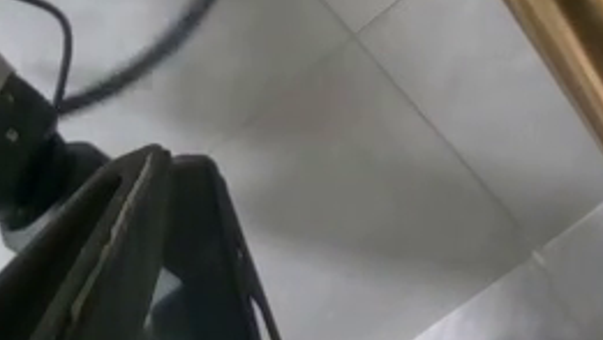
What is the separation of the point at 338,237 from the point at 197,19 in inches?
11.15

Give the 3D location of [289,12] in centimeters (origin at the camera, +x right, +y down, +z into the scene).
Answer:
(-0.7, -12.8, 62.8)

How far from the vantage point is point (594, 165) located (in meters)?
0.800

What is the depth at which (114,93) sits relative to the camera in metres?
0.650

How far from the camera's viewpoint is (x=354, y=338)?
902 millimetres

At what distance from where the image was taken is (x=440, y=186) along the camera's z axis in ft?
2.546

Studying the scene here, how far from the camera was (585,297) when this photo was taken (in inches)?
31.40

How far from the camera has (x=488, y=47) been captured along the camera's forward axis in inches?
26.67

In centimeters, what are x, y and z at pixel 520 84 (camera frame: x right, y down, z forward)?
(21.3, -8.3, 71.2)

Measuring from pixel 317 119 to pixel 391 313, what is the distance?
0.302 m

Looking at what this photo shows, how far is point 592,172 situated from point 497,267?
0.159m

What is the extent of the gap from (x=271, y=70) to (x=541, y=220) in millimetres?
376

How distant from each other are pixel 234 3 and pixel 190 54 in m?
0.058

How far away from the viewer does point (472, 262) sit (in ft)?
2.808

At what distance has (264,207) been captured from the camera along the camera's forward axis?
0.753m

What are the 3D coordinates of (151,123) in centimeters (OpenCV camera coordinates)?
(-12.5, -3.9, 67.4)

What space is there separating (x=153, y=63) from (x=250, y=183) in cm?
15.3

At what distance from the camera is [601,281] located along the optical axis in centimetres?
79.6
